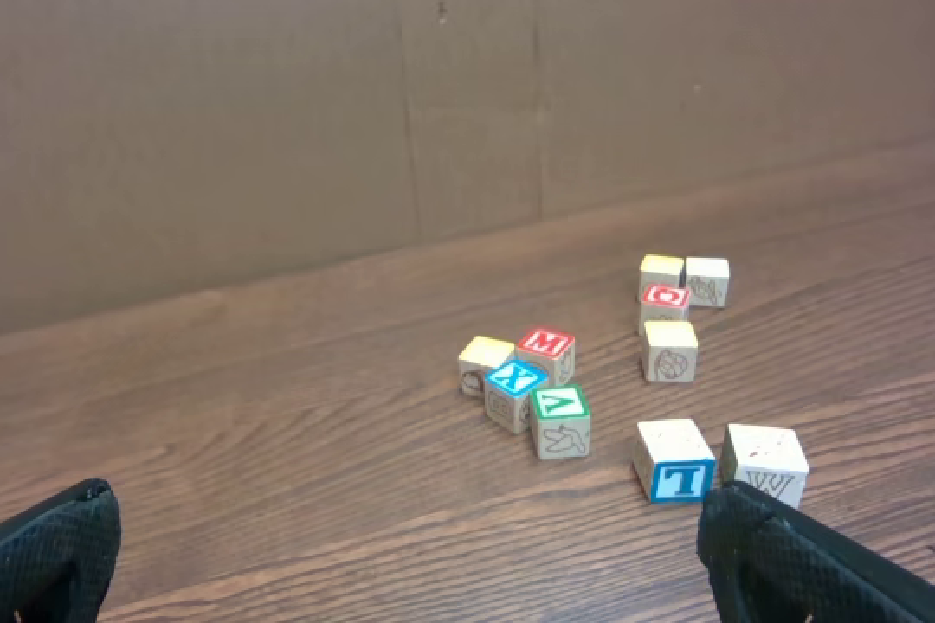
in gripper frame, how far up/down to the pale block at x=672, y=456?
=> 11.7 centimetres down
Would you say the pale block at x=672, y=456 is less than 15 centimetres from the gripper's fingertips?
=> no
